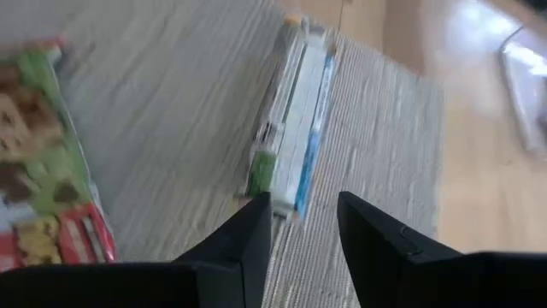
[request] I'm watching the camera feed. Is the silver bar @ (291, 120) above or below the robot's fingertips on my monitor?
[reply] Above.
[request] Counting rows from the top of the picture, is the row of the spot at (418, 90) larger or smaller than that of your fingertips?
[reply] Smaller.
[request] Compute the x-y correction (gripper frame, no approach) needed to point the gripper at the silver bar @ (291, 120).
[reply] 0.4 cm left, then 2.3 cm up.
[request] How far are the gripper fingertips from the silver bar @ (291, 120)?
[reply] Approx. 5.0 cm.
